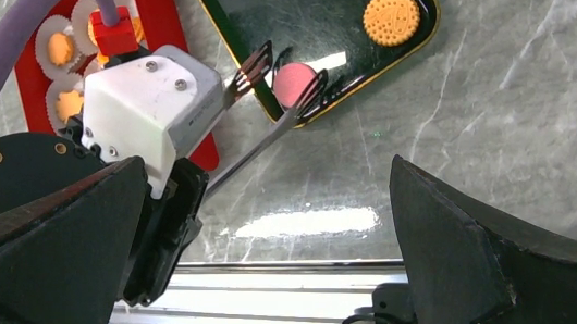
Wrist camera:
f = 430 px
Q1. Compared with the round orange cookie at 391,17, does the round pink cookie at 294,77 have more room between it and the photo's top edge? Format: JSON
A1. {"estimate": "yes"}

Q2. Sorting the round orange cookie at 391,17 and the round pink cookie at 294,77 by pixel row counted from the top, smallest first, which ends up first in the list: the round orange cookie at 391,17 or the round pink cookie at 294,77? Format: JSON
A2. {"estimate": "the round orange cookie"}

